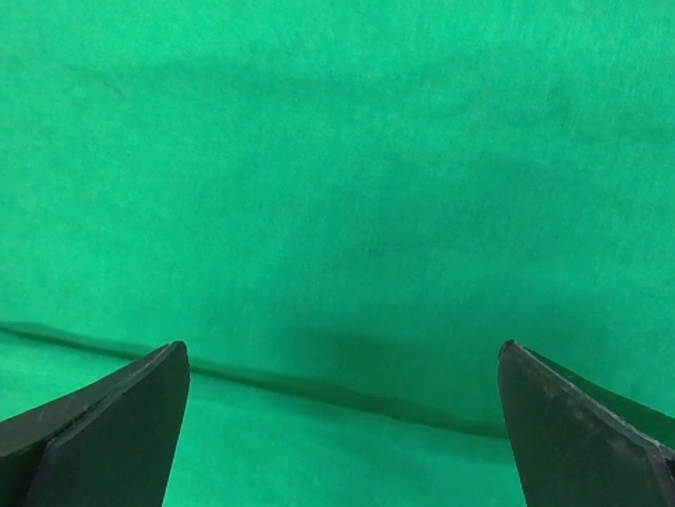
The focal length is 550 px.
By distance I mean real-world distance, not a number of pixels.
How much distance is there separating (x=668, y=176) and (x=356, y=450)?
121 mm

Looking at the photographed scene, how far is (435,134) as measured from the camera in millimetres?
152

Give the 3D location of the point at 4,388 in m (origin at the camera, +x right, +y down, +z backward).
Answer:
(-0.124, 0.051, -0.202)

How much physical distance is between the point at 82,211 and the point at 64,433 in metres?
0.11

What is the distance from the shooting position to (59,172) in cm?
18.0

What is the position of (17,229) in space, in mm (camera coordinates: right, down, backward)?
(-108, -8, -187)

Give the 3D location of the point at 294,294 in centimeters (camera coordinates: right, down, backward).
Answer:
(-1.3, 1.3, -17.1)

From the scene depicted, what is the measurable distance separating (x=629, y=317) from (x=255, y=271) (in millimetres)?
109

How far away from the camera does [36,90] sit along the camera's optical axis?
17.7 cm

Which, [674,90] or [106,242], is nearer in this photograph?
[674,90]

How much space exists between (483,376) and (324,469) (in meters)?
0.06

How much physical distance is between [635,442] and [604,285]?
0.08m

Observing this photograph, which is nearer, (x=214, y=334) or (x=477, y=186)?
(x=477, y=186)

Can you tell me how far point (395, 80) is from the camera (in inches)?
6.01

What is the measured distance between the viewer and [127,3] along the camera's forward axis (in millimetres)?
168

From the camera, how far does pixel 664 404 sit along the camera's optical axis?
0.15m

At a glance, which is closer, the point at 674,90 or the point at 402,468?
the point at 674,90

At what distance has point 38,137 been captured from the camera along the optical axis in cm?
17.9

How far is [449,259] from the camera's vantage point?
0.16m

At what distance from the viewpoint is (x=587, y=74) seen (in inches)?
5.59

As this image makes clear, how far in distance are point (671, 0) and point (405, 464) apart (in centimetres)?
14.7
